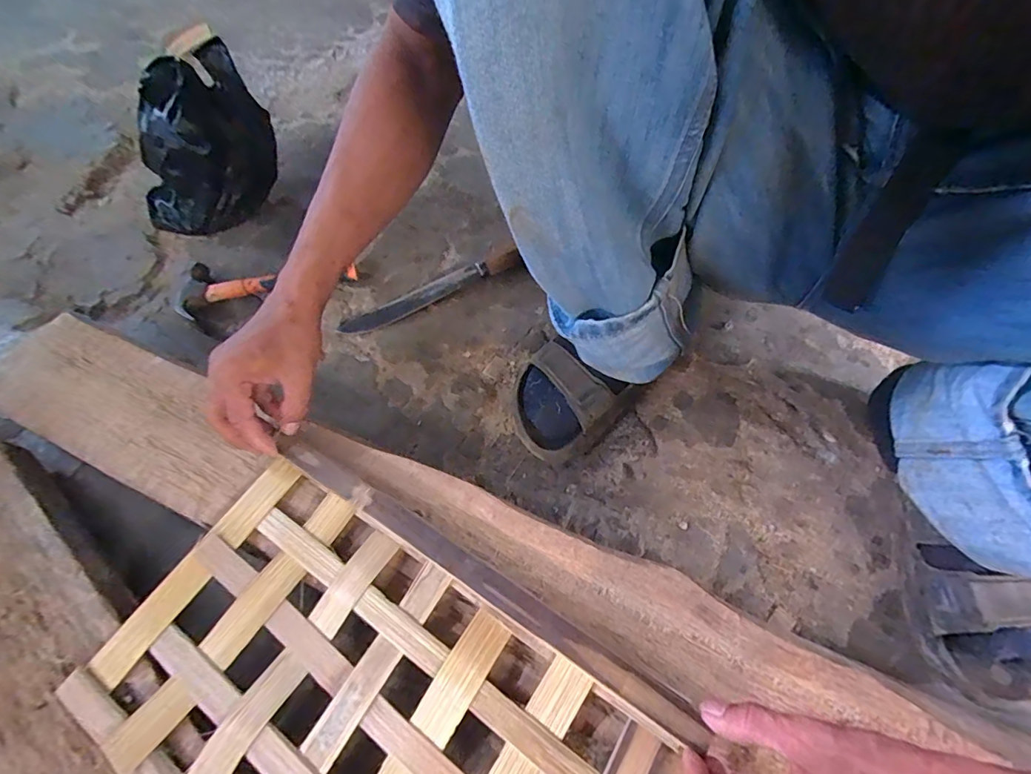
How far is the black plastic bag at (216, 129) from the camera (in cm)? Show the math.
Edge pixels: (195, 25), (221, 232)
Actual span ≈ 28.1 cm
Span in pixels = √((221 - 195)² + (232 - 25)²) = 209 px
Focal length ≈ 470 px
Depth = focal length × actual span / span in pixels = 470 × 28.1 / 209 = 63.2 cm
